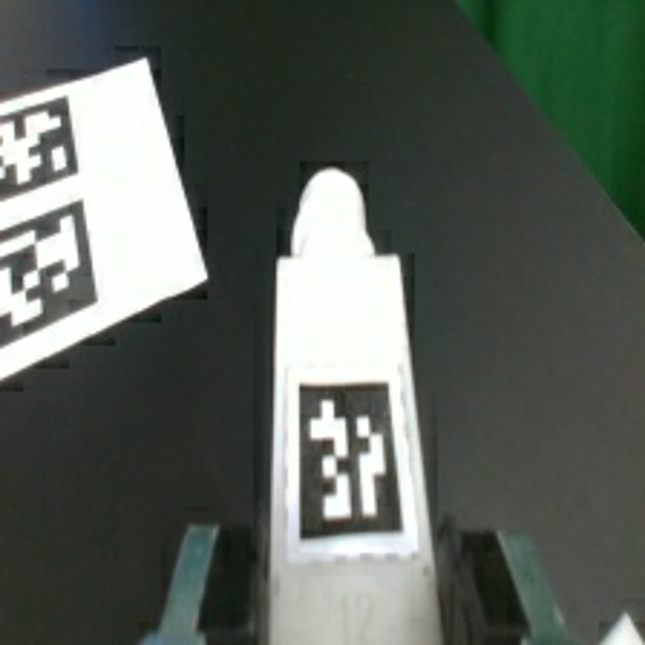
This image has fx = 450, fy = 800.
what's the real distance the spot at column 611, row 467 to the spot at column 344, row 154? approximately 0.170 m
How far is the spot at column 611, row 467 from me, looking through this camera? approximately 0.206 m
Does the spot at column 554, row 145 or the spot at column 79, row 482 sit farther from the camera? the spot at column 554, row 145
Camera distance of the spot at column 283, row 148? approximately 0.280 m
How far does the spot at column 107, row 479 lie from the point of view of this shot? approximately 0.182 m
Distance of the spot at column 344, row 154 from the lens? approximately 0.283 m
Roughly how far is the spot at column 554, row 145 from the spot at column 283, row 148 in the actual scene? approximately 0.181 m
